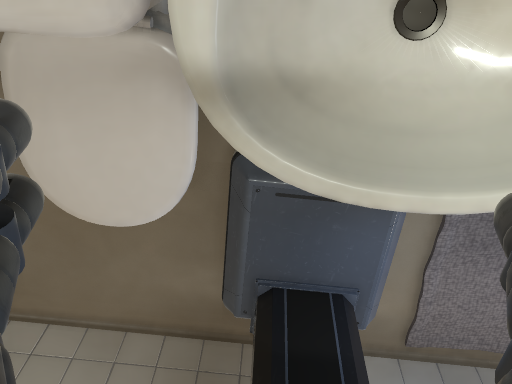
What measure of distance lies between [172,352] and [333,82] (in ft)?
4.469

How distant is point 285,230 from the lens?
3.799 ft

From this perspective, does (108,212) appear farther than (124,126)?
Yes

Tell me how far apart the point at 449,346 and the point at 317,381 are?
932 millimetres

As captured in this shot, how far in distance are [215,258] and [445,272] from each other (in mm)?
792

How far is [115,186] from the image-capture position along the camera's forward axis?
0.904 m

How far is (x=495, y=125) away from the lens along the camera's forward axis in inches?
22.00

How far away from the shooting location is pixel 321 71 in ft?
1.830

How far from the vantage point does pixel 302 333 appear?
1092 mm

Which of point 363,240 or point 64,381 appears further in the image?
point 64,381

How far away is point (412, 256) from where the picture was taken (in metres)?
1.498

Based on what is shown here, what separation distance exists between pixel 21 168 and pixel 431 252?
1.365 m

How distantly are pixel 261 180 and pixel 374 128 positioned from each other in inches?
21.45

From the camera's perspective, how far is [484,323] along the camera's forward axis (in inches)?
63.59

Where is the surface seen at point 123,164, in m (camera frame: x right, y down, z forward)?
(-0.264, -0.055, 0.878)

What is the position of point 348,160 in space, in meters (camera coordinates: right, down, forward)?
(0.113, -0.038, 0.538)

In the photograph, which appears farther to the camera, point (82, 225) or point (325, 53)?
point (82, 225)

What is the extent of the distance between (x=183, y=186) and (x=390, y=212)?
53.6 centimetres

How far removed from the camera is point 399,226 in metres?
1.186

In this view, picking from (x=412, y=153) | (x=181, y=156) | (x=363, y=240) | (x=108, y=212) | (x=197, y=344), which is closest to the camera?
(x=412, y=153)

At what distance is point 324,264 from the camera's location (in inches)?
47.49

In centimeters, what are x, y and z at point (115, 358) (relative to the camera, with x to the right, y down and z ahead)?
(-50.7, 60.0, 159.2)

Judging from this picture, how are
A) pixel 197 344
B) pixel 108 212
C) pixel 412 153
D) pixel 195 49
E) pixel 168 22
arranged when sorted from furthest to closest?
pixel 197 344
pixel 108 212
pixel 168 22
pixel 412 153
pixel 195 49
